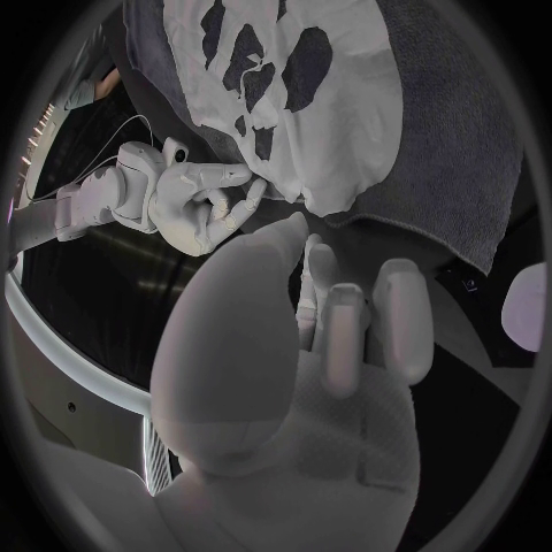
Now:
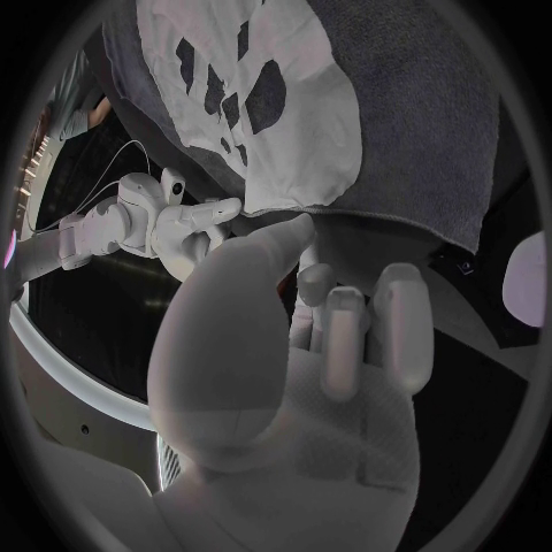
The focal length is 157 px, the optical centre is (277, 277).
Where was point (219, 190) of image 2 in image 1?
hidden
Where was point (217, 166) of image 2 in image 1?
[227, 149]
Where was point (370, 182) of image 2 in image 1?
[395, 189]
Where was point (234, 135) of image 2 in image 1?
[253, 115]
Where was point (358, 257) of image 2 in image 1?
[366, 261]
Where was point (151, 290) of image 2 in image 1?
[146, 271]
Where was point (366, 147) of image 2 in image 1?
[397, 153]
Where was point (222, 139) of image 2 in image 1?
[239, 119]
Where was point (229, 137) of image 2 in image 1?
[247, 117]
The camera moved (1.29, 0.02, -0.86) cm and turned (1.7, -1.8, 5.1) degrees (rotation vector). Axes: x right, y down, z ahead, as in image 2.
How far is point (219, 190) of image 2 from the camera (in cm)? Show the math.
In image 1: hidden, so can't triangulate
Depth ≈ 30.1 cm
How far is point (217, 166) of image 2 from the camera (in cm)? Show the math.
In image 1: (227, 149)
Lens distortion: too large to triangulate
Depth ≈ 19.4 cm
